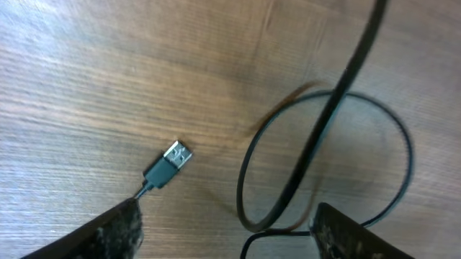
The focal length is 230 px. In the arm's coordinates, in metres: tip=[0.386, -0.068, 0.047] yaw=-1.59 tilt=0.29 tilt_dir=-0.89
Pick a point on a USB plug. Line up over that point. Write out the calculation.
USB plug: pixel (163, 168)
Going straight down, the gripper lands at: (208, 157)
Error right in the image: about -0.028 m
Error up in the image: about -0.004 m
Image right, in the arm's axes = (cos(yaw), sin(yaw)) = (cos(-1.59), sin(-1.59)) = (-0.019, -1.000)
Image up, in the arm's axes = (-sin(yaw), cos(yaw)) = (1.000, -0.019)
Move = error right * image right + error up * image up = -0.028 * (-0.019, -1.000) + (-0.004) * (1.000, -0.019) = (-0.003, 0.028) m
New position = tip + move = (0.386, -0.068) + (-0.003, 0.028) = (0.383, -0.040) m
Length of the move = sqrt((-0.003)^2 + 0.028^2) = 0.028 m
Lined up before the move (within 0.02 m)? 0.028 >= 0.02, so no
